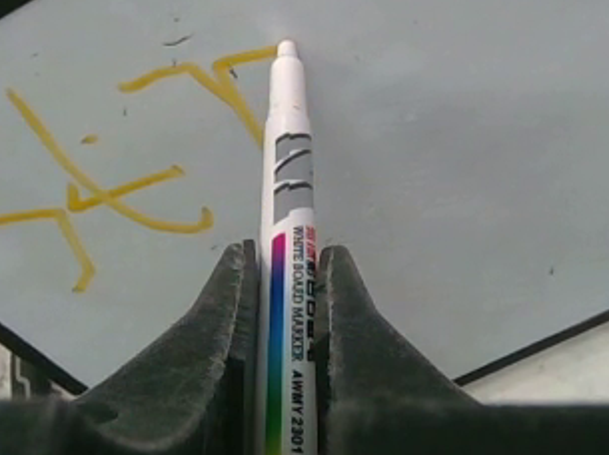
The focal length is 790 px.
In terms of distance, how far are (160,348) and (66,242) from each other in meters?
0.128

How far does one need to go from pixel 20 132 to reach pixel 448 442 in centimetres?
17.6

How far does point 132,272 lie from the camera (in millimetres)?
229

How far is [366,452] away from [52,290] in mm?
209

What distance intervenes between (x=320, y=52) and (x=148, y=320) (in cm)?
10.5

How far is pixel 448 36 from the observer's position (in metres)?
0.186

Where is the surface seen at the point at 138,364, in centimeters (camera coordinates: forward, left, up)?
(9.5, 1.9, -1.6)

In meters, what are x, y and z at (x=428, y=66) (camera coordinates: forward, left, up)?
(0.192, -0.031, 0.040)

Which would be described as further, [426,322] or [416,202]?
[426,322]

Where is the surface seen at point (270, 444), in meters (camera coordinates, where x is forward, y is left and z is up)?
(0.104, 0.004, -0.028)

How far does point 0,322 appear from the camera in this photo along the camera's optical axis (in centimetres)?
23.6

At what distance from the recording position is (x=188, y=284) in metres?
0.235

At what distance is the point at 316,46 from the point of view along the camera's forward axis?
7.25 inches

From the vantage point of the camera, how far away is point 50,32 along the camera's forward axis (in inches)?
6.84

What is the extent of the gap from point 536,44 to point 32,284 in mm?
153

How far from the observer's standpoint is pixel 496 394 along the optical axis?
310 millimetres

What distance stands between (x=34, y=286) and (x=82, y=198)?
0.120 ft

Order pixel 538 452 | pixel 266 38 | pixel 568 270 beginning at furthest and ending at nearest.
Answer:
pixel 568 270 → pixel 266 38 → pixel 538 452

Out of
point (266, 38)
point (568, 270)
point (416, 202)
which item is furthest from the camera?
point (568, 270)

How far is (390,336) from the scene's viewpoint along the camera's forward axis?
10.3 cm

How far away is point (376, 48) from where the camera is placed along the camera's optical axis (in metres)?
0.186

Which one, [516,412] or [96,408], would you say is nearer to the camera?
[516,412]

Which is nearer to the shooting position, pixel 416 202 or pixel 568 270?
pixel 416 202
